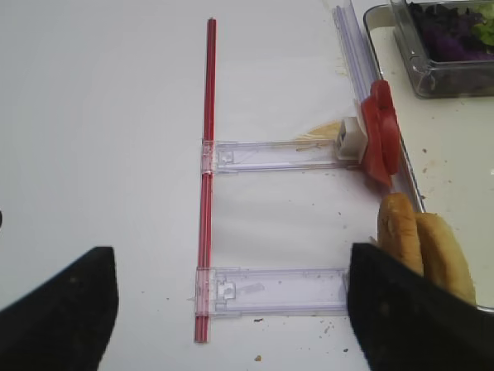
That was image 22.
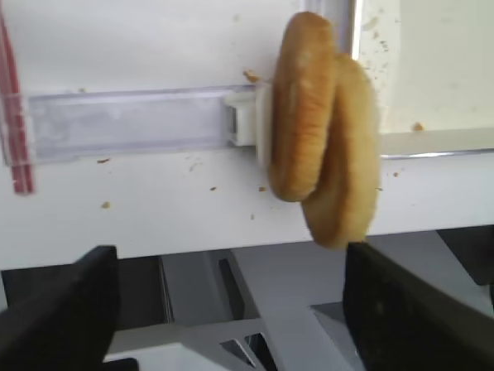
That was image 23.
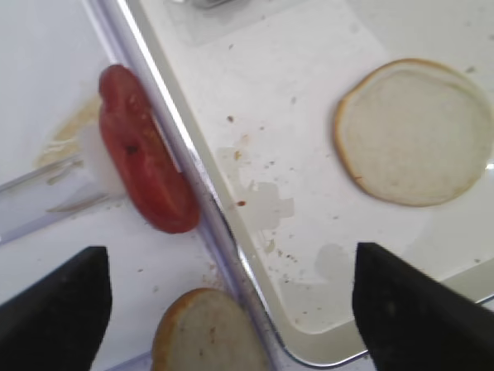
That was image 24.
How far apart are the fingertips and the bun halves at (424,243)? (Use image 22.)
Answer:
about 185 millimetres
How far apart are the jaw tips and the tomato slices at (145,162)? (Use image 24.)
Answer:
about 92 millimetres
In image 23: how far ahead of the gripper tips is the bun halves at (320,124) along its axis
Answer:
about 49 millimetres
